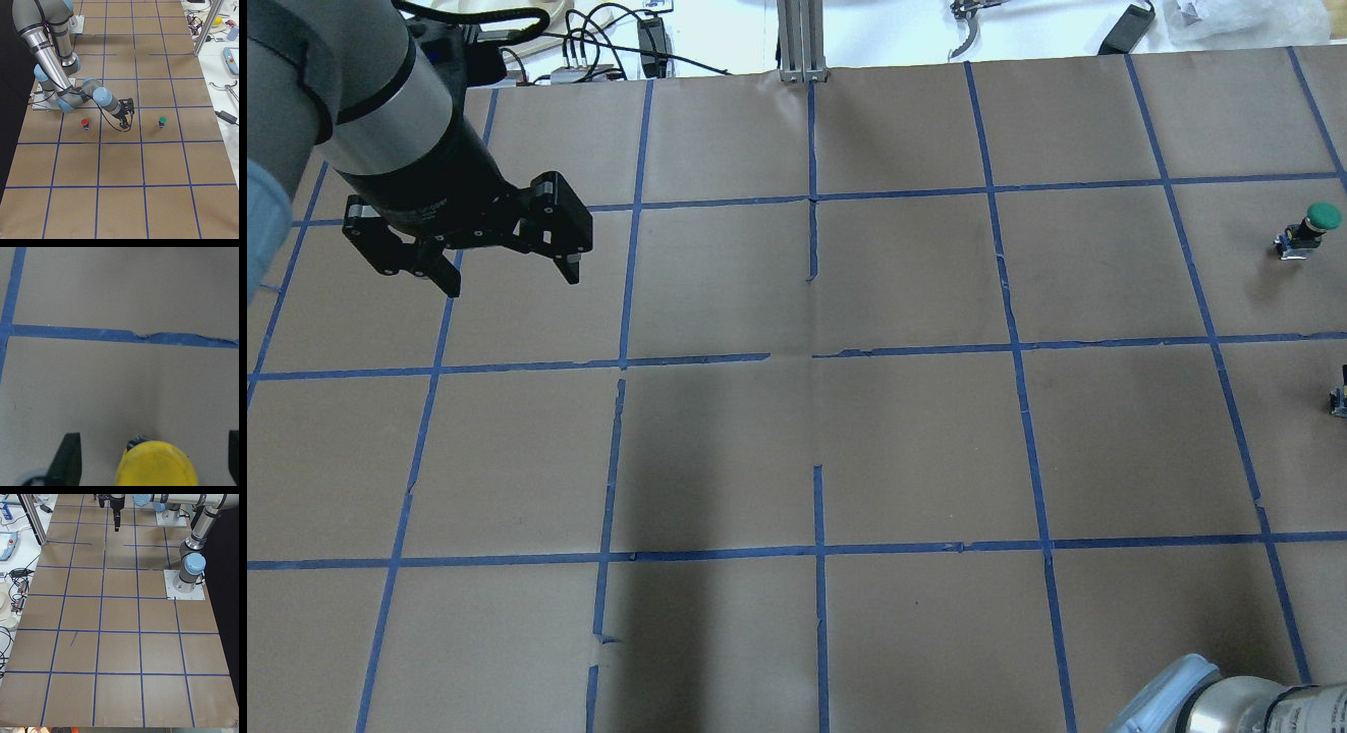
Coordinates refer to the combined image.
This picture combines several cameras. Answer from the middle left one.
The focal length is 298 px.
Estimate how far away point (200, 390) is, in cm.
22.3
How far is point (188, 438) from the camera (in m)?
0.216
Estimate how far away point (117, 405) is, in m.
0.225
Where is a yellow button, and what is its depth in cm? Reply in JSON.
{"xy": [155, 475], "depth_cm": 17.3}
